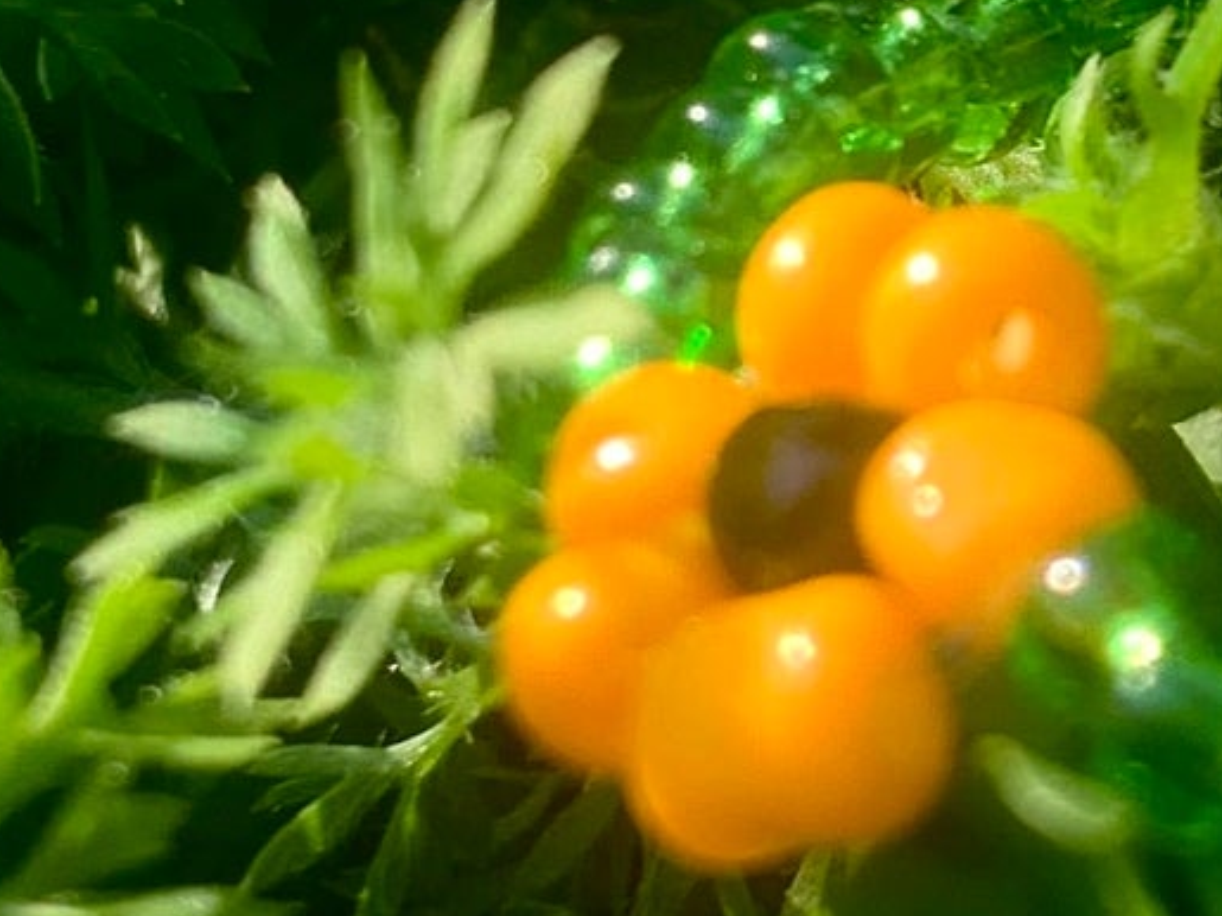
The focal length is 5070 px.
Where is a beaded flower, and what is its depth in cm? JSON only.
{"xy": [817, 530], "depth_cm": 7.2}
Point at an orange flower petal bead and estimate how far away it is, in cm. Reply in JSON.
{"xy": [788, 724], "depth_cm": 7.0}
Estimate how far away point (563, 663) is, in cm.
7.1
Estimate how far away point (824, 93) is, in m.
0.080
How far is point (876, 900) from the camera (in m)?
0.077
